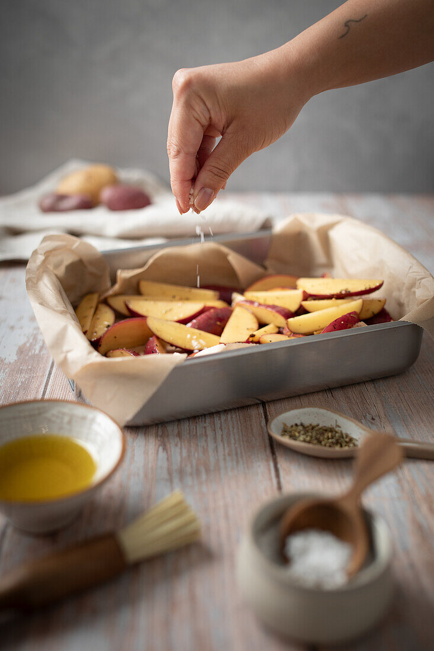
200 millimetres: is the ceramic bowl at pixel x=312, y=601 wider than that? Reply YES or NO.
NO.

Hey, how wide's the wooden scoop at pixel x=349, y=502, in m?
0.041 metres.

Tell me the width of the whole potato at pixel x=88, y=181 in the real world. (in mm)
56 millimetres.

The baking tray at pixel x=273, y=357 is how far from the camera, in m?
0.577 metres.

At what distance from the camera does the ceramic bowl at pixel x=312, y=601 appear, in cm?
41.1 centimetres.

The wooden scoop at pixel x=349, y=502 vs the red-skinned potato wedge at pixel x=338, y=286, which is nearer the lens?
The wooden scoop.

